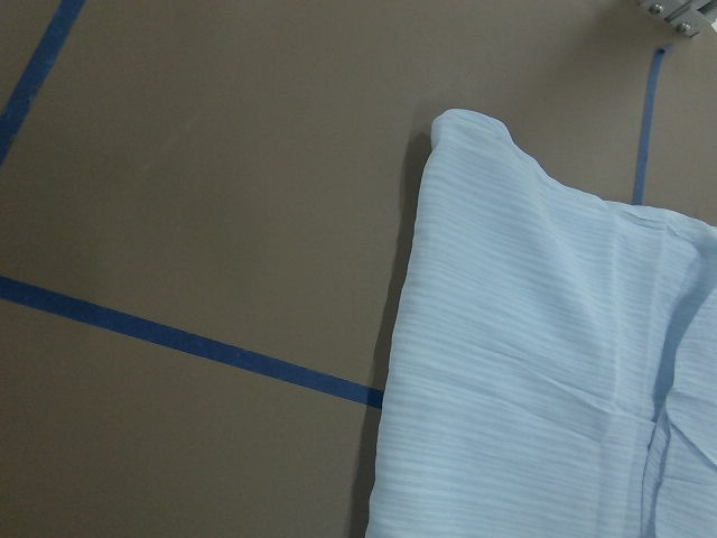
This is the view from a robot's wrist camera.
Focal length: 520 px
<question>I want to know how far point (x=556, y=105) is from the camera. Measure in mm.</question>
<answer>388</answer>
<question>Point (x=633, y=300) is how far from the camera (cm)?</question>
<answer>38.4</answer>
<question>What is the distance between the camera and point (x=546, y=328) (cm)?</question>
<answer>34.7</answer>
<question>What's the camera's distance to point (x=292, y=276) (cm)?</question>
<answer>29.2</answer>
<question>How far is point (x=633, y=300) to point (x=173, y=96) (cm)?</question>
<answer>34.1</answer>
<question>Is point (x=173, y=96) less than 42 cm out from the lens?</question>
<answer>yep</answer>
